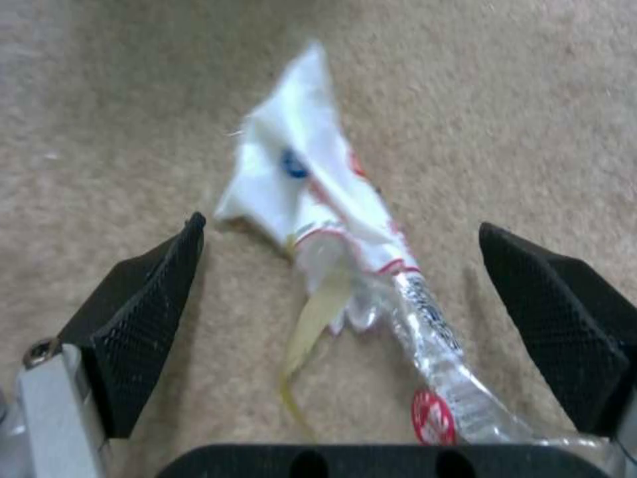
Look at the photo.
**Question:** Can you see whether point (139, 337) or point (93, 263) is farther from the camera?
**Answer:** point (93, 263)

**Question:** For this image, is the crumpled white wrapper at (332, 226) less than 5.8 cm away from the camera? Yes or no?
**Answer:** no

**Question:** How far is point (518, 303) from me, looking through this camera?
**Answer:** 10.0 cm

